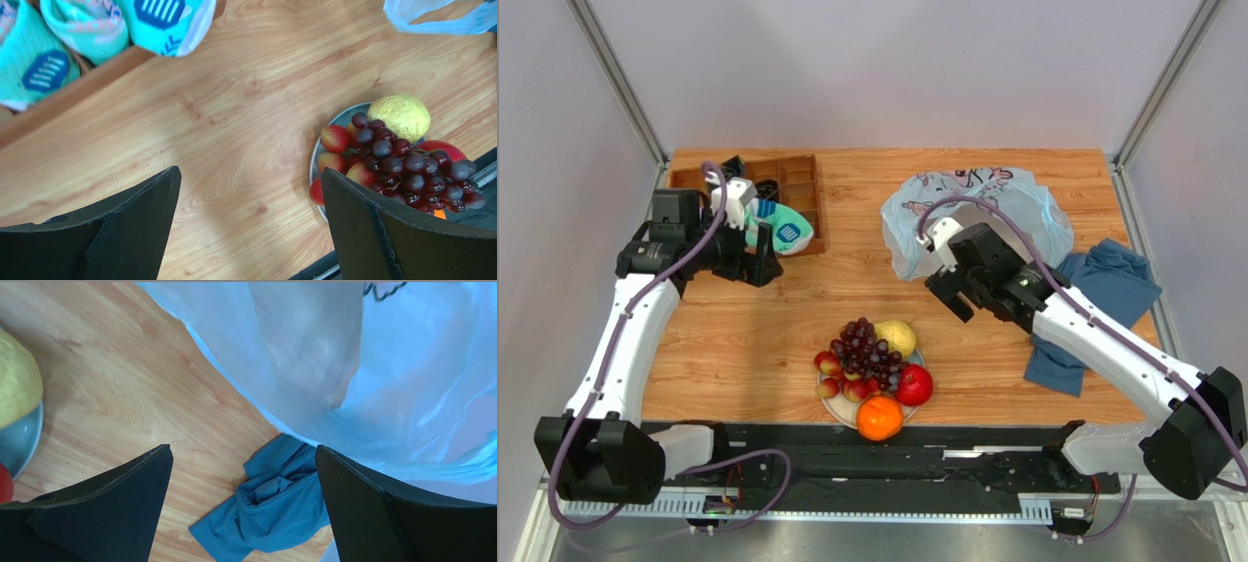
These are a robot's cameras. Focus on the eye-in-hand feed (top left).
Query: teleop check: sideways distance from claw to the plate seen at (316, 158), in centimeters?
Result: Around 9.1 centimeters to the right.
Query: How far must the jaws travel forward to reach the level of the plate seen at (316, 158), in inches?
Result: 5.2 inches ahead.
